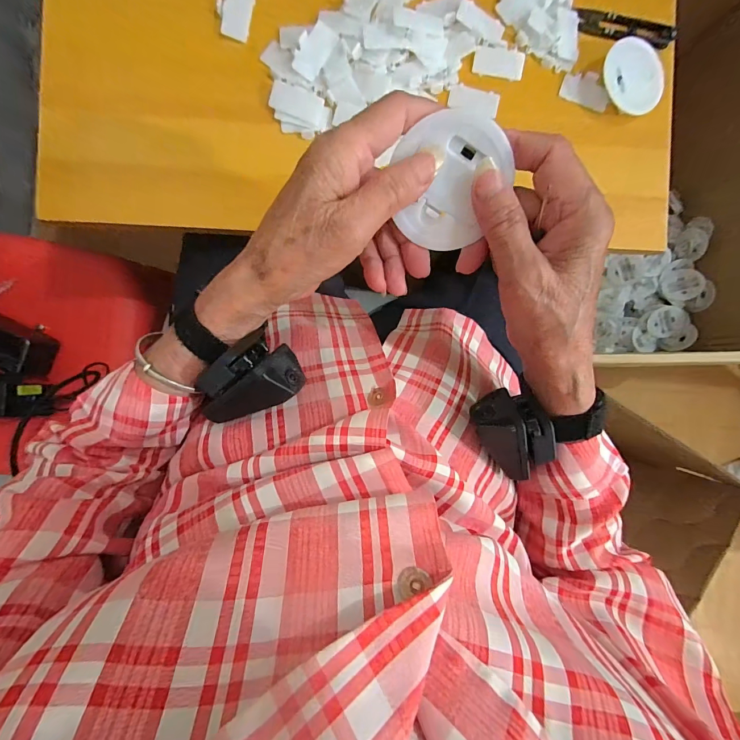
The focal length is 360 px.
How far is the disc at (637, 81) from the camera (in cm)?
33.2
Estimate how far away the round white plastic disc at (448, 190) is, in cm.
19.6
